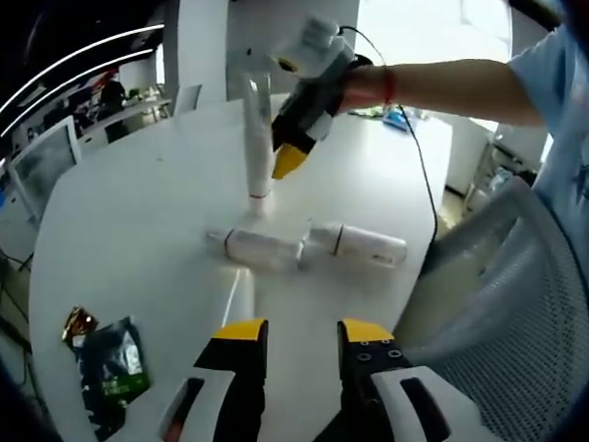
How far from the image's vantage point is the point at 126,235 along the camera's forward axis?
0.25 metres

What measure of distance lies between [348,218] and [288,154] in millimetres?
126

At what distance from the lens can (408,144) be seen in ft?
2.01

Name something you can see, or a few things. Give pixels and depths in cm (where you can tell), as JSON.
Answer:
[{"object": "grey mesh chair", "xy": [518, 316]}, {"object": "white table", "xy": [129, 217], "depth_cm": 28.4}, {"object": "dark green packet", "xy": [110, 371]}, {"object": "tall white tube", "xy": [257, 137], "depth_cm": 21.7}]

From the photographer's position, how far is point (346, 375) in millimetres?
73

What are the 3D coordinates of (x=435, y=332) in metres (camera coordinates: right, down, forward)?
(0.144, 0.115, 0.160)

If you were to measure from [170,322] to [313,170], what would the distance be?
13.71 inches

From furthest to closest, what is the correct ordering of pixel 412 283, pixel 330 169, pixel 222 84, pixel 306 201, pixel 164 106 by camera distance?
pixel 222 84 > pixel 164 106 > pixel 330 169 > pixel 306 201 > pixel 412 283

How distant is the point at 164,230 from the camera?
0.26 meters

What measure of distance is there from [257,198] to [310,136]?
0.10 m

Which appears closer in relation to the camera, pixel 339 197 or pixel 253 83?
pixel 253 83

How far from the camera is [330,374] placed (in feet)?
0.47

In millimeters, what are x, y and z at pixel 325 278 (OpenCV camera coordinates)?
(33, 62, 219)

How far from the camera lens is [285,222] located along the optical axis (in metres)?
0.28

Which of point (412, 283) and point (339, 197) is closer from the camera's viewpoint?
point (412, 283)

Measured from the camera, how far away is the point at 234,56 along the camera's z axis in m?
2.66

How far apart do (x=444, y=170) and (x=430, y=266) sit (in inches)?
16.33

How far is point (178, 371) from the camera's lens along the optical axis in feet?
0.43
